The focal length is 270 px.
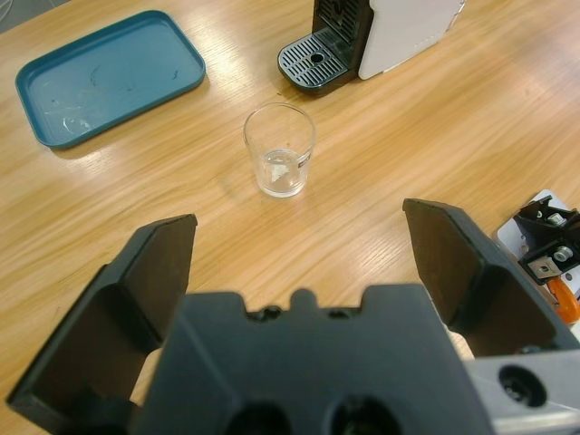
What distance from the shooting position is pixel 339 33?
0.351 m

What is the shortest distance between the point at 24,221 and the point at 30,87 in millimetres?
211

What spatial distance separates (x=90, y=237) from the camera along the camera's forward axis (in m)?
0.312

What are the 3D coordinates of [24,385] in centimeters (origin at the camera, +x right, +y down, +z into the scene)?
(-5.3, 2.9, 5.0)

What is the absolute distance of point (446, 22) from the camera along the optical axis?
391mm

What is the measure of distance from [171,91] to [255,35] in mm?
165

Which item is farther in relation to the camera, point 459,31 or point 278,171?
point 459,31

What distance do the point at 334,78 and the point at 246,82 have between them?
0.418ft

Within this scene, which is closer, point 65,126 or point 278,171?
point 278,171

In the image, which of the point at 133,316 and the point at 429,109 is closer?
the point at 133,316

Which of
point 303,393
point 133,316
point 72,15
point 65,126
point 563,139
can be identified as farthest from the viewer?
point 72,15

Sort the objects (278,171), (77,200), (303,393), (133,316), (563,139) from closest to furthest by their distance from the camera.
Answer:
(303,393), (133,316), (278,171), (77,200), (563,139)

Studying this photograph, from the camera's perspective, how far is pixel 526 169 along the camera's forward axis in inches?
14.41

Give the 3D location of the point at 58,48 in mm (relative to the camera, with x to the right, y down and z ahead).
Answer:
(-348, -273, 378)

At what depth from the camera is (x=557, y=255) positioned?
0.288 m

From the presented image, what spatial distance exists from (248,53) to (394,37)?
0.684 feet

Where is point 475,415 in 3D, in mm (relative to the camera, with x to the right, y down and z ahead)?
(26, 26, 38)

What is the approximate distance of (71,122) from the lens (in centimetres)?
35.5

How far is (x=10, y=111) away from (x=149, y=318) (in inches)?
19.18

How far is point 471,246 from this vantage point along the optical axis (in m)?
0.078

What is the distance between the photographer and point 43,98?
365 mm

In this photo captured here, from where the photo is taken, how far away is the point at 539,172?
0.365 meters

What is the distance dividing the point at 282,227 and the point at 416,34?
13.03 inches
